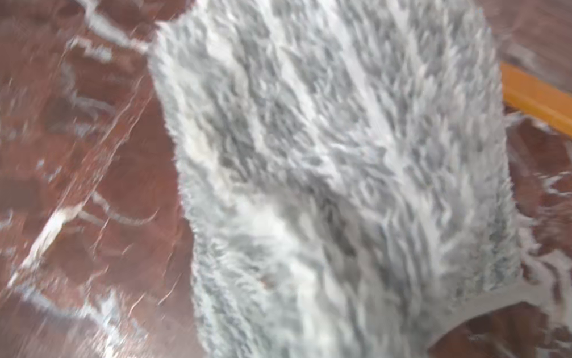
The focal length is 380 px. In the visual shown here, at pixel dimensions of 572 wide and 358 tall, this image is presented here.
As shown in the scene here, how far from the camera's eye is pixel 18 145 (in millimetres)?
264

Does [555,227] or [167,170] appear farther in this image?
[167,170]

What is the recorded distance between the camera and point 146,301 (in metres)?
0.228

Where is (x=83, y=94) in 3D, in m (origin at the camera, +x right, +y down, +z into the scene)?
(-0.133, -0.054, 0.265)

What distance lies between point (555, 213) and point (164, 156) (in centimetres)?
23.1

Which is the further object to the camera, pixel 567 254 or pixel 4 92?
pixel 4 92

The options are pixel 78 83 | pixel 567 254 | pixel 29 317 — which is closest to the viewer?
pixel 567 254

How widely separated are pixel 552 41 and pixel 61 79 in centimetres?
32.6

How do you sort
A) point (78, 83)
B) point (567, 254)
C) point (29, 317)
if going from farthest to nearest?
1. point (78, 83)
2. point (29, 317)
3. point (567, 254)

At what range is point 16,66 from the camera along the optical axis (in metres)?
0.279

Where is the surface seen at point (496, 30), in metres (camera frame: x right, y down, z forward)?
(0.138, -0.091, 0.229)

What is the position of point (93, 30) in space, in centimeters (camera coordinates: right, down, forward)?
(-13.5, -9.9, 27.7)

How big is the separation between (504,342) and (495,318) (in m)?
0.011

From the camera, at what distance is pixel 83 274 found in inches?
9.34

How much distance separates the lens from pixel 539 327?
0.193 metres

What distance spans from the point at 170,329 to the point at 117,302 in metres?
0.034

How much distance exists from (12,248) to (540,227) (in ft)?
0.993

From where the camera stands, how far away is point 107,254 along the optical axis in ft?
0.780

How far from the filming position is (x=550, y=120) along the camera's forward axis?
196 millimetres

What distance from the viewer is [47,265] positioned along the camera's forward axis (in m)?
0.242

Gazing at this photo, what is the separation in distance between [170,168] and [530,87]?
0.215m

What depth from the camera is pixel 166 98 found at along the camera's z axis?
8.7 centimetres
